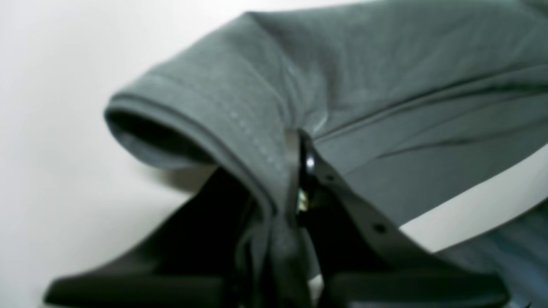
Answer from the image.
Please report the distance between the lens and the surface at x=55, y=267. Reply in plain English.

In this image, the depth of the surface at x=55, y=267 is roughly 5.1 in.

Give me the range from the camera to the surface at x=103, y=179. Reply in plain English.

The z-distance from the camera to the surface at x=103, y=179 is 4.8 in.

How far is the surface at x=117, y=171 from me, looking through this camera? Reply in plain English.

In camera coordinates, the surface at x=117, y=171 has a depth of 4.8 in.

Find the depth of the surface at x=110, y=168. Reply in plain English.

The surface at x=110, y=168 lies at roughly 4.7 in from the camera.

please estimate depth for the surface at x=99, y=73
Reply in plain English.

The surface at x=99, y=73 appears at a camera distance of 4.2 in.

